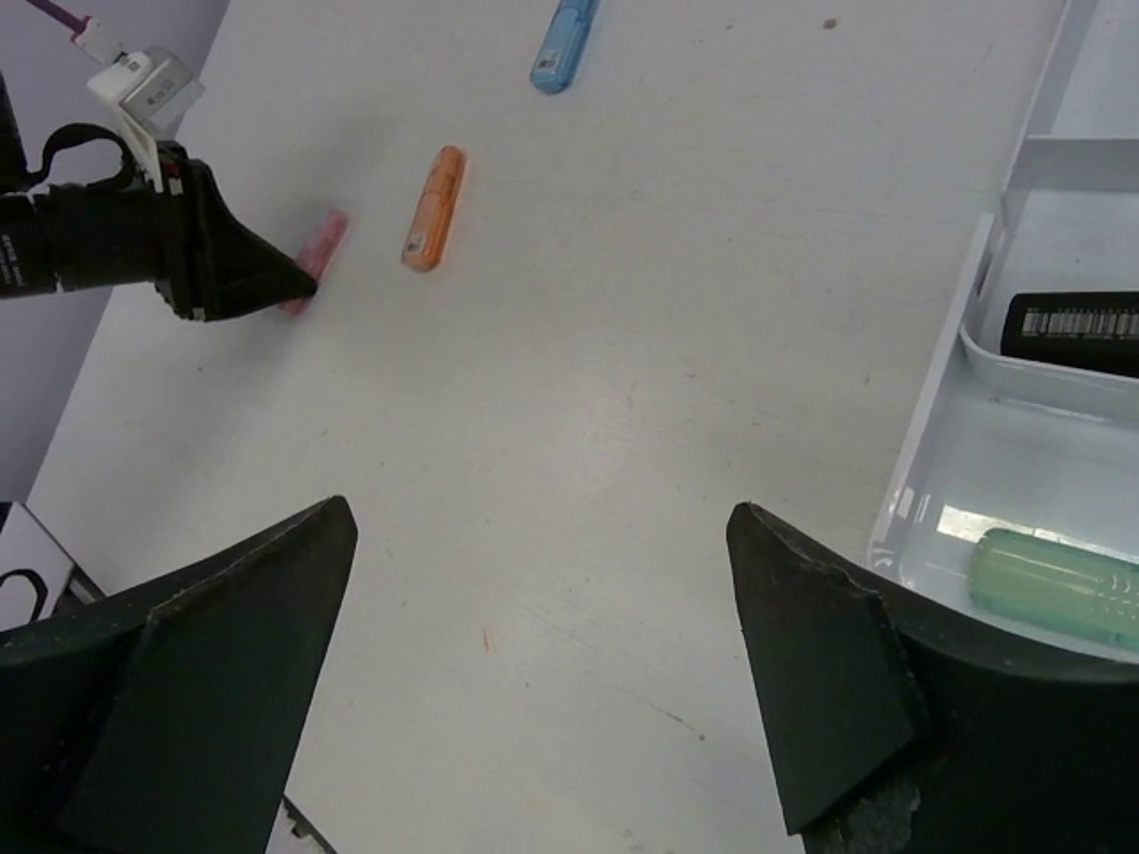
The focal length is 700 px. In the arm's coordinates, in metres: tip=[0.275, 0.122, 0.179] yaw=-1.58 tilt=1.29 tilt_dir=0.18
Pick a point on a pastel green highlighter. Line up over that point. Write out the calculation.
Pastel green highlighter: pixel (1050, 586)
Going straight down, the gripper lands at: (780, 595)
Gap right in the image: about 0.091 m
Gap up in the image: about -0.004 m
Image right, in the arm's axes = (cos(yaw), sin(yaw)) = (cos(-1.58), sin(-1.58)) = (-0.009, -1.000)
Image up, in the arm's axes = (-sin(yaw), cos(yaw)) = (1.000, -0.009)
Move = gap right * image right + gap up * image up = 0.091 * (-0.009, -1.000) + (-0.004) * (1.000, -0.009) = (-0.005, -0.091) m
New position = tip + move = (0.275, 0.122) + (-0.005, -0.091) = (0.270, 0.031) m
Distance to move = sqrt((-0.005)^2 + (-0.091)^2) = 0.091 m
Already lined up (within 0.02 m)? 0.091 >= 0.02, so no
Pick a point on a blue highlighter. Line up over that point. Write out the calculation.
Blue highlighter: pixel (566, 34)
Going straight down, the gripper lands at: (780, 595)
Gap right in the image: about -0.086 m
Gap up in the image: about 0.332 m
Image right, in the arm's axes = (cos(yaw), sin(yaw)) = (cos(-1.58), sin(-1.58)) = (-0.009, -1.000)
Image up, in the arm's axes = (-sin(yaw), cos(yaw)) = (1.000, -0.009)
Move = gap right * image right + gap up * image up = -0.086 * (-0.009, -1.000) + 0.332 * (1.000, -0.009) = (0.333, 0.083) m
New position = tip + move = (0.275, 0.122) + (0.333, 0.083) = (0.608, 0.205) m
Distance to move = sqrt(0.333^2 + 0.083^2) = 0.343 m
Already lined up (within 0.02 m)? 0.343 >= 0.02, so no
